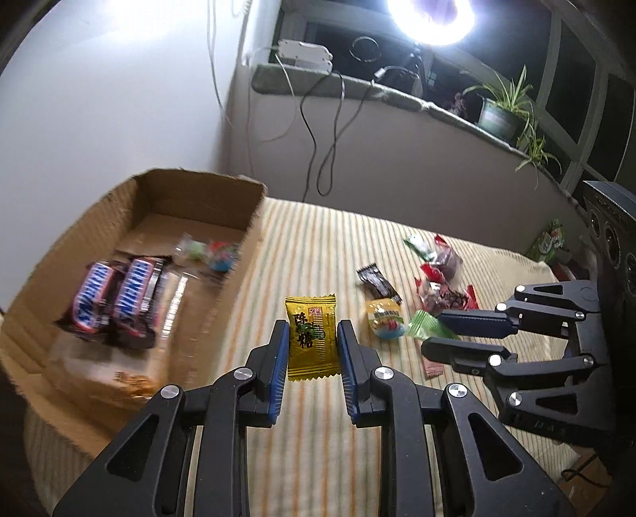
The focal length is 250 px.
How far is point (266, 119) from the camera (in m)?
0.523
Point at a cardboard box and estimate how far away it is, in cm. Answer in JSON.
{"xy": [254, 223], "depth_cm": 19.0}
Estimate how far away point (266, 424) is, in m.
0.067
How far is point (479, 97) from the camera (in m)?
0.524
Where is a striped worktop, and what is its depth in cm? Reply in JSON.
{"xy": [318, 247], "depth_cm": 27.7}
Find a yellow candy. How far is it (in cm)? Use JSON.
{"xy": [311, 336], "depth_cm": 11.8}
